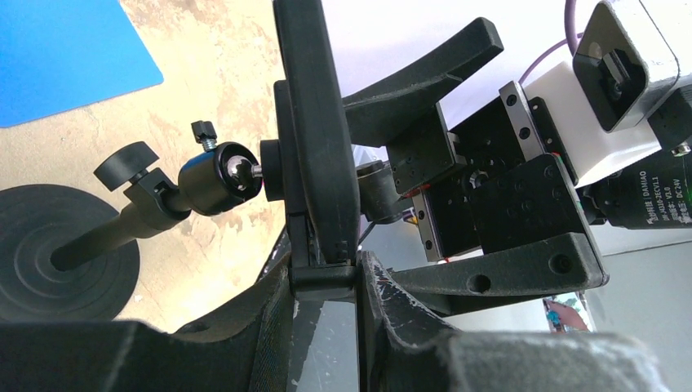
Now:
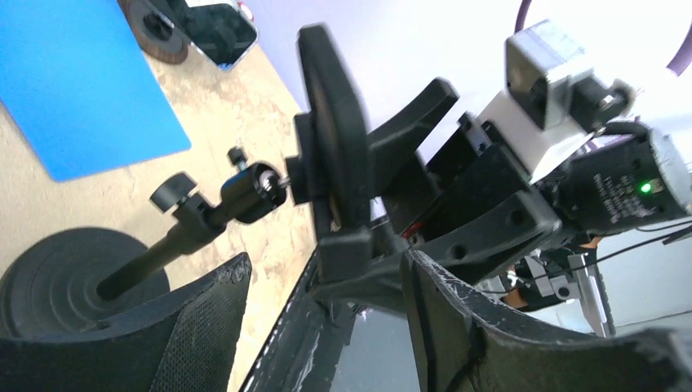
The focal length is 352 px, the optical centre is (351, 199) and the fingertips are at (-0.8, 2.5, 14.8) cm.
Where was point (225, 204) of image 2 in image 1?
[184, 191]
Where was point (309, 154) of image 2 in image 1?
[288, 141]
